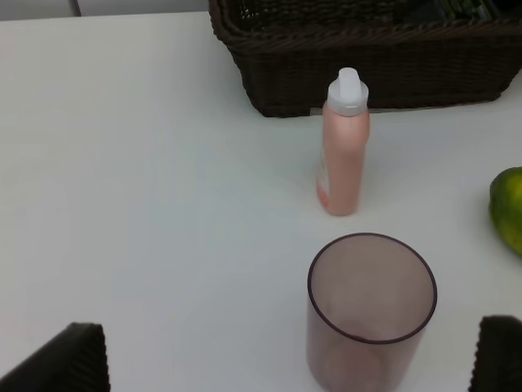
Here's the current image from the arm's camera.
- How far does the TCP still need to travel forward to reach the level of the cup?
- ~8.5 inches.
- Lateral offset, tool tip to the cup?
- Right by 2.3 inches.
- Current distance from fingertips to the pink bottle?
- ~11.8 inches.
